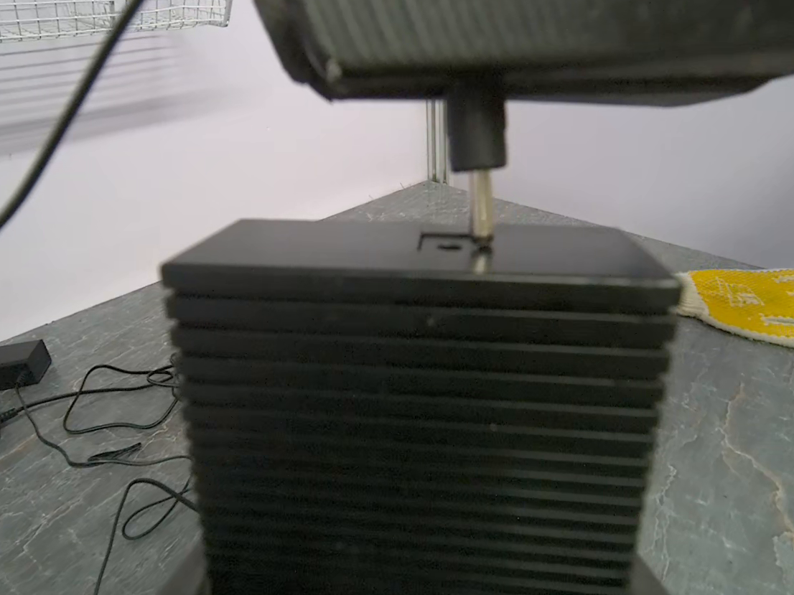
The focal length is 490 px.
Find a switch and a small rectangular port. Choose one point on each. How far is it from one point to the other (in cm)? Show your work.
Switch: at (416, 425), depth ≈ 6.1 cm
Small rectangular port: at (445, 244), depth ≈ 6.6 cm
Offset in the image plane ≈ 2.2 cm
Depth offset = 6.6 − 6.1 = 0.5 cm
Total distance = √(offset in the image plane² + depth offset²) = √(2.2² + 0.5²) = 2.3 cm
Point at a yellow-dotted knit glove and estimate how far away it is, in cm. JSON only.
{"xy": [781, 305], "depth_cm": 47.0}
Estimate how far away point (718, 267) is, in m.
0.56
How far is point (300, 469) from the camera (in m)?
0.07
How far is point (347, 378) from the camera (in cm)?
6.0
